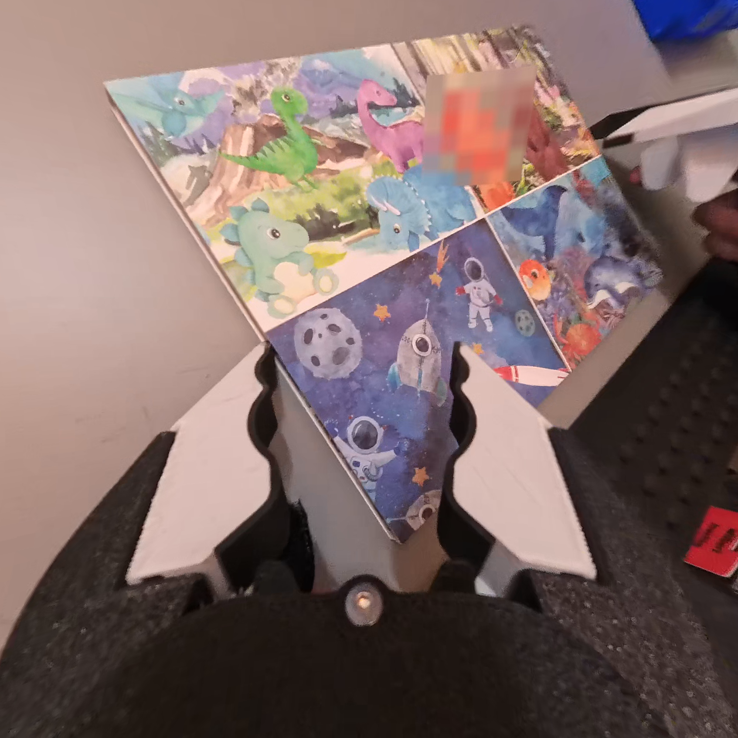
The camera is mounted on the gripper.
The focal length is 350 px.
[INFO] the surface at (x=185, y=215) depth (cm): 15
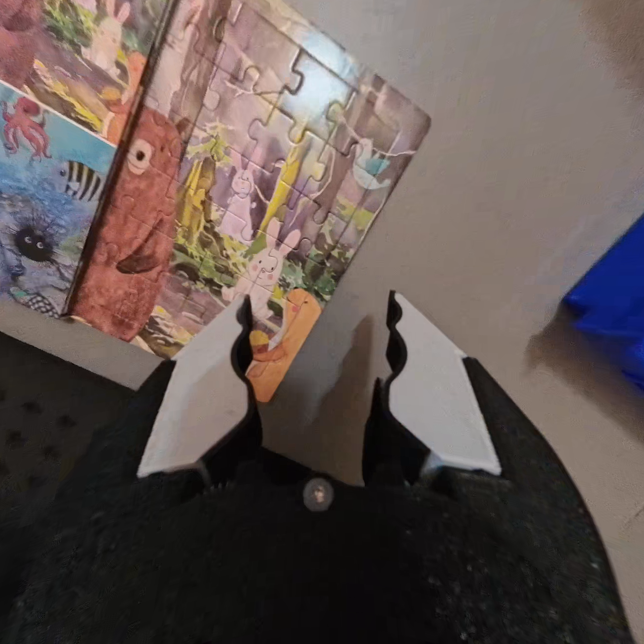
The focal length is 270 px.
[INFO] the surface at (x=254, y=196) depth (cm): 16
